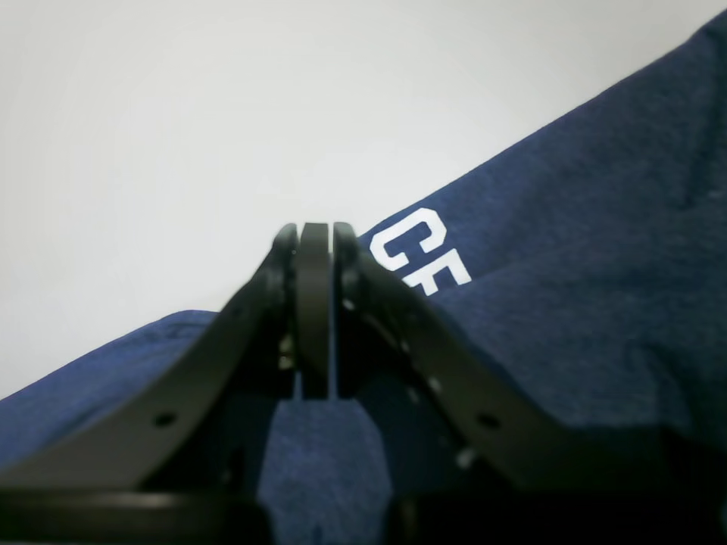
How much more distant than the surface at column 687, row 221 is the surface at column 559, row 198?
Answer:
~1.5 inches
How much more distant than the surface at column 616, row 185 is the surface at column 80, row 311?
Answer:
~4.8 inches
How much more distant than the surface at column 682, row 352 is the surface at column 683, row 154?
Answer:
~0.9 inches
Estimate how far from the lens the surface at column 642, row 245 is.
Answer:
~5.4 inches
